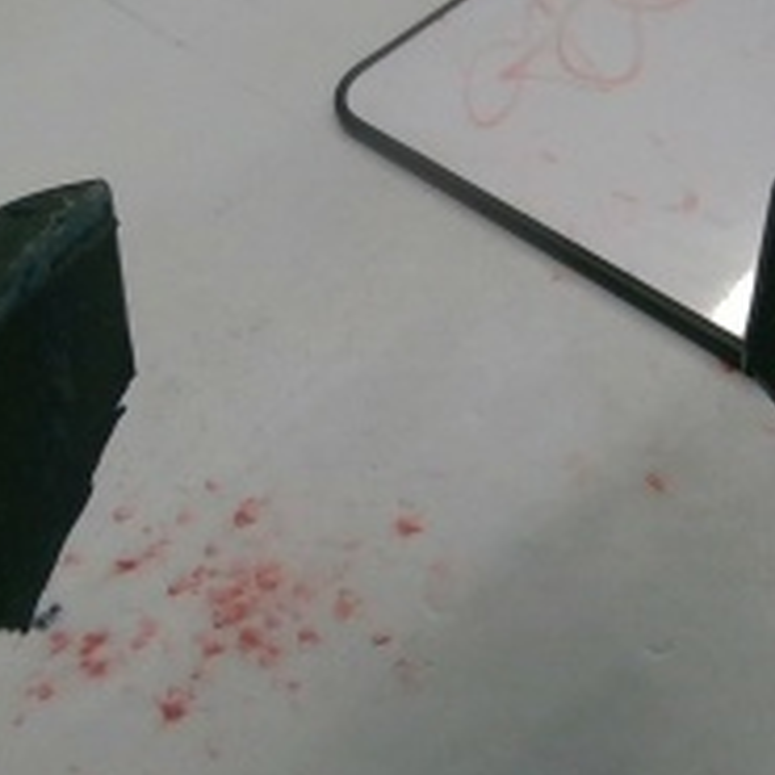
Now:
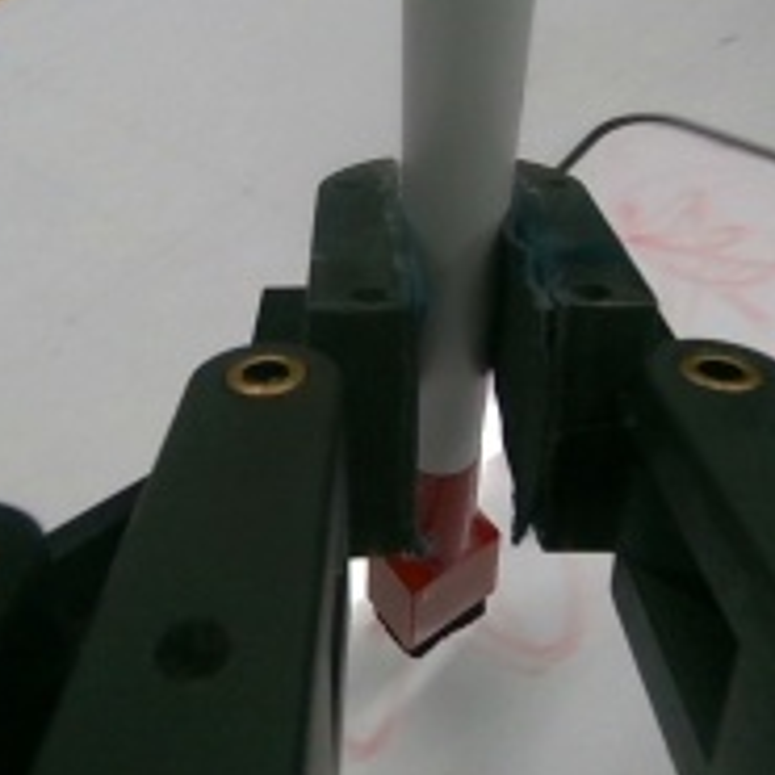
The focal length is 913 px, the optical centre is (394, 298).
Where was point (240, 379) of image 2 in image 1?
on the gripper
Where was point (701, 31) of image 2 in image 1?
out of view
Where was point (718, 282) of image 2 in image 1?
out of view
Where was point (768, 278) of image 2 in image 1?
out of view
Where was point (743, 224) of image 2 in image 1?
out of view
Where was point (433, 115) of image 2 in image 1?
out of view
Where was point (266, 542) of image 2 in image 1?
on the gripper
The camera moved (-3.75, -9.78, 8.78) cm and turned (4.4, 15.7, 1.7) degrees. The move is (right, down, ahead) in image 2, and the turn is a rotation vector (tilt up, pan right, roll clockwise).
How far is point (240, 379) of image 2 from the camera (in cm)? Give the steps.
Match in image 1: it moves with the camera, so can't triangulate
Depth ≈ 7.8 cm
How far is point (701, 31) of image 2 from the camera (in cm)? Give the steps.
Match in image 1: out of view, so can't triangulate
Depth ≈ 30.1 cm
